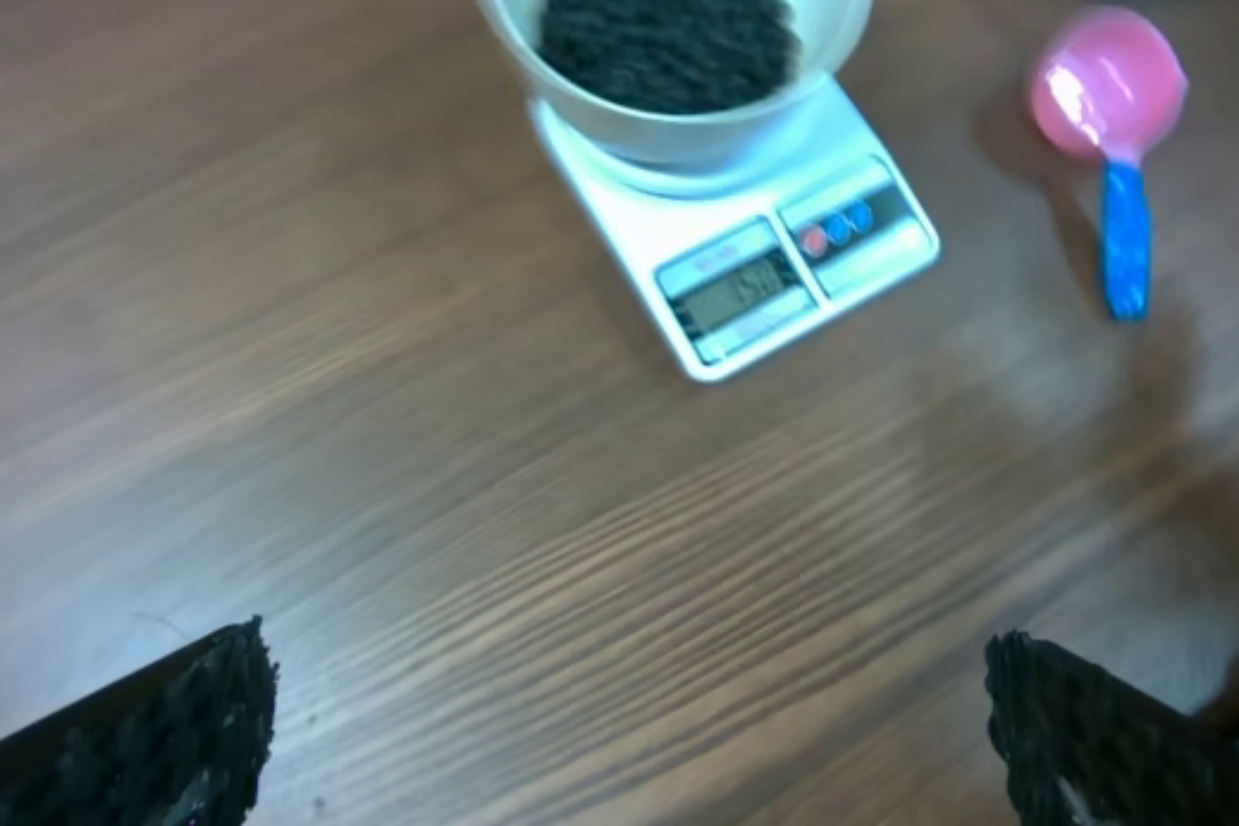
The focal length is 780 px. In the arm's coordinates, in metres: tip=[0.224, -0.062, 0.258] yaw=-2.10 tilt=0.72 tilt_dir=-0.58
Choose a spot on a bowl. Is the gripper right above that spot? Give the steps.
Bowl: at (598, 125)
Going straight down, the gripper lands at: (622, 627)
Error right in the picture ≈ -0.014 m
Error up in the picture ≈ 0.208 m
Picture right, in the arm's axes = (cos(yaw), sin(yaw)) = (cos(-2.10), sin(-2.10)) = (-0.505, -0.863)
Picture up, in the arm's axes = (-sin(yaw), cos(yaw)) = (0.863, -0.505)
Move = error right * picture right + error up * picture up = -0.014 * (-0.505, -0.863) + 0.208 * (0.863, -0.505) = (0.187, -0.093) m
Target = tip + move = (0.224, -0.062) + (0.187, -0.093) = (0.411, -0.155) m
Length of the move = sqrt(0.187^2 + (-0.093)^2) = 0.209 m
Lined up (within 0.02 m)? 0.209 >= 0.02, so no
